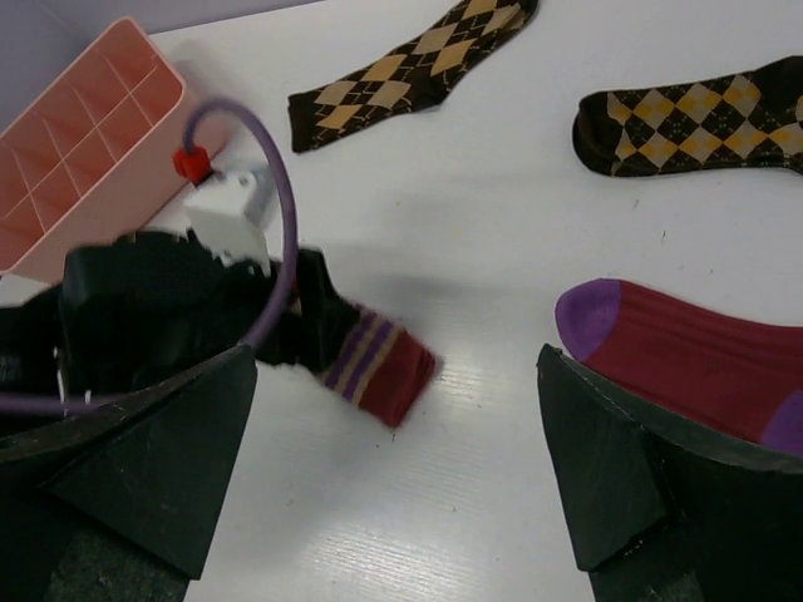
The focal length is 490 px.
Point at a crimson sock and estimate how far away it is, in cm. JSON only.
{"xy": [383, 369], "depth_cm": 40.7}
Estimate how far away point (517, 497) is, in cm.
36.4
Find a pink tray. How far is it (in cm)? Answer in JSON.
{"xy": [68, 169], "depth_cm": 59.6}
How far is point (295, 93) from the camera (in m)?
0.571
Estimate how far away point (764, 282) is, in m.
0.351
